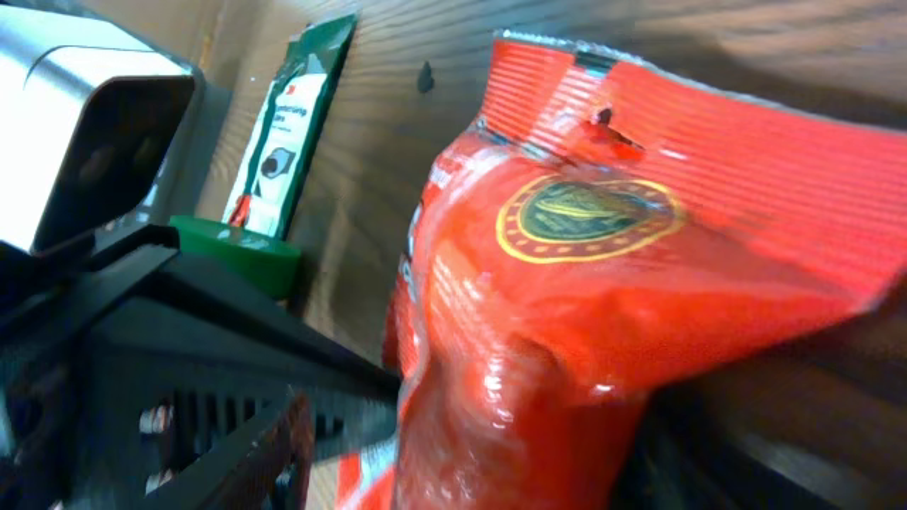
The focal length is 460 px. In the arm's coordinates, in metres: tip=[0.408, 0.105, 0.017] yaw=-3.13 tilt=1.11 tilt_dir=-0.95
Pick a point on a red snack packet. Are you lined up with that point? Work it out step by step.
Red snack packet: pixel (659, 225)
Spot straight below the gripper: (448, 421)
Gap right in the picture ≈ 0.044 m
Gap up in the picture ≈ 0.033 m
Picture right, in the arm's axes = (cos(yaw), sin(yaw)) = (cos(-3.13), sin(-3.13)) = (-1.000, -0.012)
Picture up, in the arm's axes = (-sin(yaw), cos(yaw)) = (0.012, -1.000)
Move = gap right · picture right + gap up · picture up = 0.044 · (-1.000, -0.012) + 0.033 · (0.012, -1.000) = (-0.044, -0.034) m
Target = tip + move = (0.408, 0.105) + (-0.044, -0.034) = (0.364, 0.071) m
Length of the move = √((-0.044)² + (-0.034)²) = 0.056 m
Lined up (within 0.02 m)? 0.056 ≥ 0.02, so no
